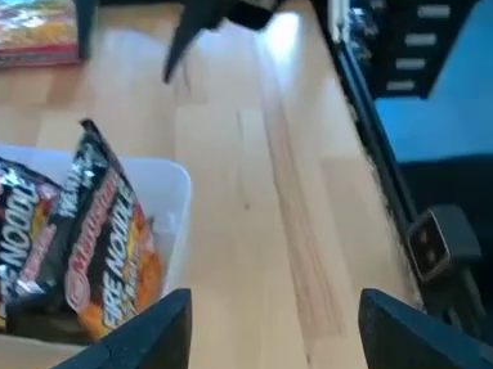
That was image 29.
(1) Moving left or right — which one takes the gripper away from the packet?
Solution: right
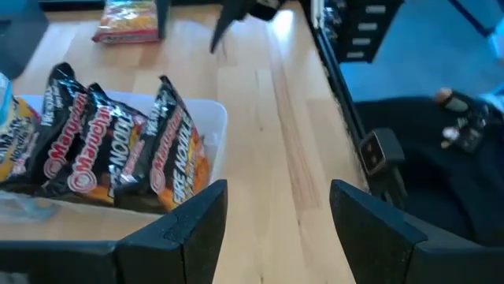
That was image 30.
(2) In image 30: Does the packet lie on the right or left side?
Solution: left
